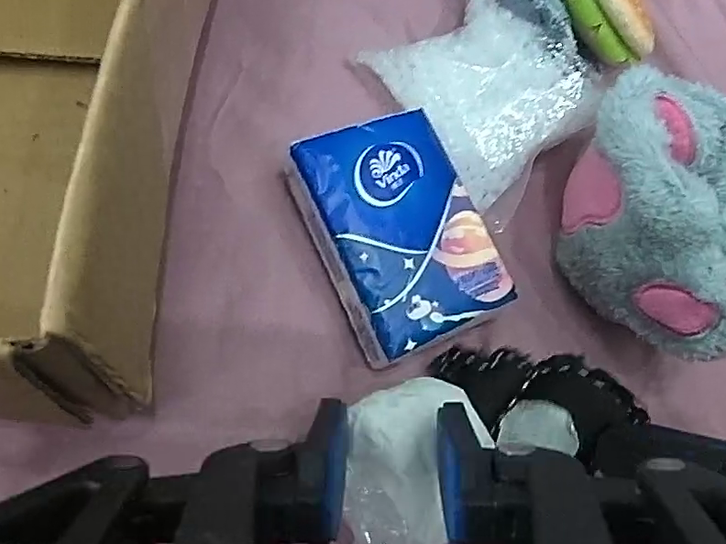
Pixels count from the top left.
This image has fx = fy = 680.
> If the wrist turned the camera toward the bubble-wrap bag near <483, 94>, would it be turning right or left?
right
> Which side of the photo is the bubble-wrap bag near <483, 94> not on, left or right?
left
